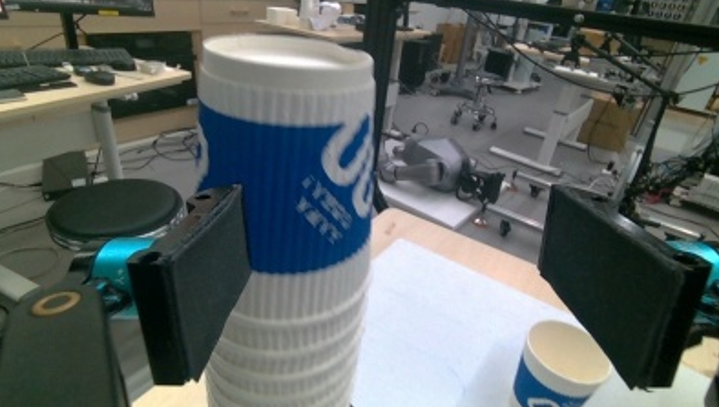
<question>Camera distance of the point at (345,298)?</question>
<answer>About 15.3 centimeters.</answer>
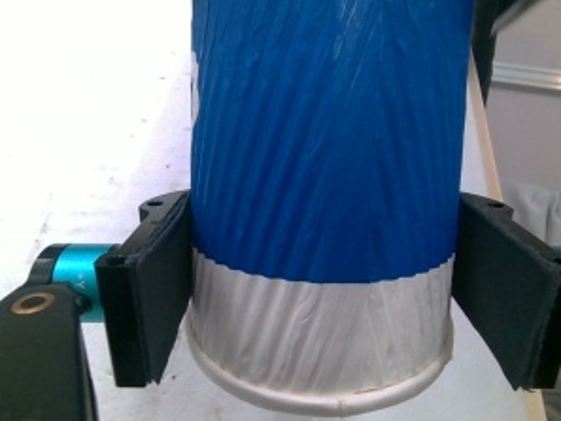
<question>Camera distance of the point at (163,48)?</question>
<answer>About 32.2 centimeters.</answer>
